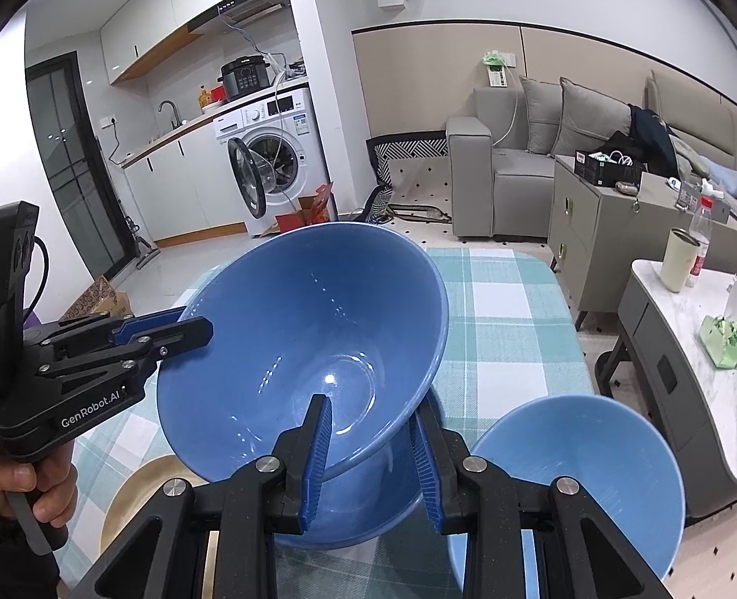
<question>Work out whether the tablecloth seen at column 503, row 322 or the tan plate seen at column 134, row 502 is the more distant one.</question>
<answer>the tablecloth</answer>
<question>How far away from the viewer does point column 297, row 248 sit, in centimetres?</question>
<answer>21.2 cm</answer>
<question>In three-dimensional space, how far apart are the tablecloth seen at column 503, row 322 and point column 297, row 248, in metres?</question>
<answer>0.272 m</answer>
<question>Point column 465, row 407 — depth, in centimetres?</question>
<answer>28.2 cm</answer>
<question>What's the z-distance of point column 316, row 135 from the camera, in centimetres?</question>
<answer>147.7 cm</answer>
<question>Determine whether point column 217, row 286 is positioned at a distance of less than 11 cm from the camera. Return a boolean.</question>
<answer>false</answer>
